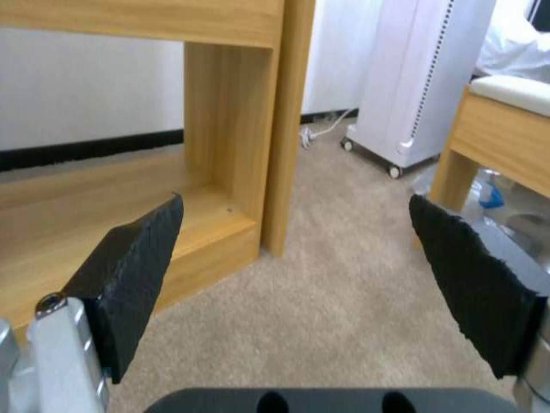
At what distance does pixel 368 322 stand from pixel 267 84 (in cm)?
43.5

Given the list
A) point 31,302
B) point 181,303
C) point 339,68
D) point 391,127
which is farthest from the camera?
point 339,68

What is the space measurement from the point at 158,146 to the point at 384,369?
93.1cm

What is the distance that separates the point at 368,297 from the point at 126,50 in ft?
3.02

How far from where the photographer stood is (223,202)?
698 mm

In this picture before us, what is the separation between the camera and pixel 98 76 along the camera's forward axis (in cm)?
87.4

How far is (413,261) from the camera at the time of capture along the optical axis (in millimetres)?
791

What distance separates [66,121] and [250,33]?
72.5cm

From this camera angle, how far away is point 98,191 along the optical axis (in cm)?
64.2

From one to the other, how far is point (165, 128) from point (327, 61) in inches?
35.52

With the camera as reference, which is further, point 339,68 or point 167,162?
point 339,68

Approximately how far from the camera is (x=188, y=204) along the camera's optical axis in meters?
0.67

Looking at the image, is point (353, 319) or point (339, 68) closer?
point (353, 319)

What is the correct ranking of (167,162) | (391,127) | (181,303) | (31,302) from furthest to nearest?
(391,127) > (167,162) > (181,303) > (31,302)

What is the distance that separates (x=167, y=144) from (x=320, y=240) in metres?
0.67

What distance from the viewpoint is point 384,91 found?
114.6 centimetres

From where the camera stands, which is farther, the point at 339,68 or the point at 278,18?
the point at 339,68

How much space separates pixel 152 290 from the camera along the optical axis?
9.6 cm

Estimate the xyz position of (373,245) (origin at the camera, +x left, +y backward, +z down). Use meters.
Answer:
(-0.290, -0.819, 0.084)

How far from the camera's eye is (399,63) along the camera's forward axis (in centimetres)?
107.4

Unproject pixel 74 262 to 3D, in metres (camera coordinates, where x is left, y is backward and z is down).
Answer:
(0.351, -0.486, 0.072)

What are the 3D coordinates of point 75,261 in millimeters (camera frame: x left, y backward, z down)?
(351, -488, 71)

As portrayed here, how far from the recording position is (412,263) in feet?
2.58
